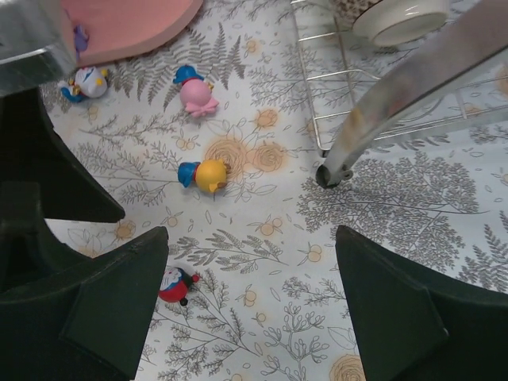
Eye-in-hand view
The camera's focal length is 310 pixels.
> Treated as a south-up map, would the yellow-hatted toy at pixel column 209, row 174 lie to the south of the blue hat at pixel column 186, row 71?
No
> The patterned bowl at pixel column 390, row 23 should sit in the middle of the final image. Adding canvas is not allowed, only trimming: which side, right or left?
Left
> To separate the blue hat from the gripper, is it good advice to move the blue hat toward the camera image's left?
Yes
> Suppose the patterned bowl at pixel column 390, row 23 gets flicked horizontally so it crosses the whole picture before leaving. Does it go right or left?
Left
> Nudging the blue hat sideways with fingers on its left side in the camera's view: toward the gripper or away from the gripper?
Toward the gripper
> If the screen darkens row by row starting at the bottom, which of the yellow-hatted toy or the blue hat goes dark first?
The yellow-hatted toy
